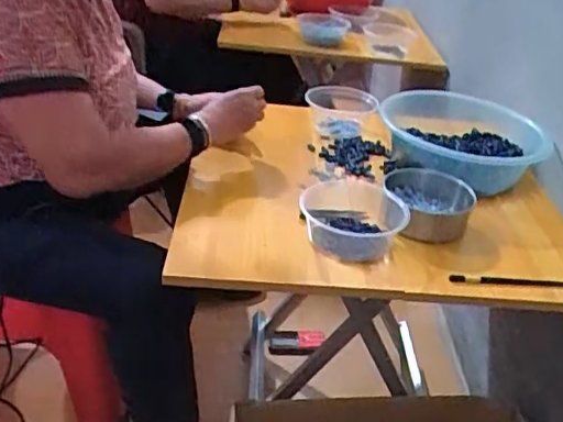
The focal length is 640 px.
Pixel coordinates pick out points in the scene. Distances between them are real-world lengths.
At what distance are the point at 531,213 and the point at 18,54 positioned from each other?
83.9 centimetres

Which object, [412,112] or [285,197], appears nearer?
[285,197]

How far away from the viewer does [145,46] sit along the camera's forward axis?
216.0 cm

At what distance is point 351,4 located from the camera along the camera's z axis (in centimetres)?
160.3

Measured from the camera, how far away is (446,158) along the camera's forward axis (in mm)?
980

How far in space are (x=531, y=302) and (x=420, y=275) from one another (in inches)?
5.71

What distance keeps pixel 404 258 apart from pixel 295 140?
37.2 cm

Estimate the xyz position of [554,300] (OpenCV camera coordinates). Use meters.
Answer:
(0.344, 0.113, 0.793)

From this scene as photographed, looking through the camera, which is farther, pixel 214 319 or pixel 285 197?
pixel 214 319

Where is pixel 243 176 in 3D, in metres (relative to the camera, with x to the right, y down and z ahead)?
(-0.065, -0.059, 1.096)

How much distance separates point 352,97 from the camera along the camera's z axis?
4.229 ft

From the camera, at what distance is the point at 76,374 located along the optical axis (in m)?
1.129

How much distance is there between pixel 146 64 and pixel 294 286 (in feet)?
5.217

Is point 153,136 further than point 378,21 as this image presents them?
No

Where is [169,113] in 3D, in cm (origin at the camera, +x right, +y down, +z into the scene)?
(-20.8, -18.1, 119.2)

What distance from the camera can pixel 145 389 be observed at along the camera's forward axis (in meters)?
1.099

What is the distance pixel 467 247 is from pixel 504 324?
1.468ft

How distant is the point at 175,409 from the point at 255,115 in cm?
54.2

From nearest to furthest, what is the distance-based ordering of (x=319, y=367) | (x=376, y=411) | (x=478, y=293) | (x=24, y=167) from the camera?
(x=478, y=293), (x=24, y=167), (x=376, y=411), (x=319, y=367)

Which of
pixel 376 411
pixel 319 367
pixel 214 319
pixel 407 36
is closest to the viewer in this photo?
pixel 376 411

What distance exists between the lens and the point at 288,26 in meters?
1.752

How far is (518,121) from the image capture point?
112.4cm

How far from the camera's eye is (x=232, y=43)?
2.082 metres
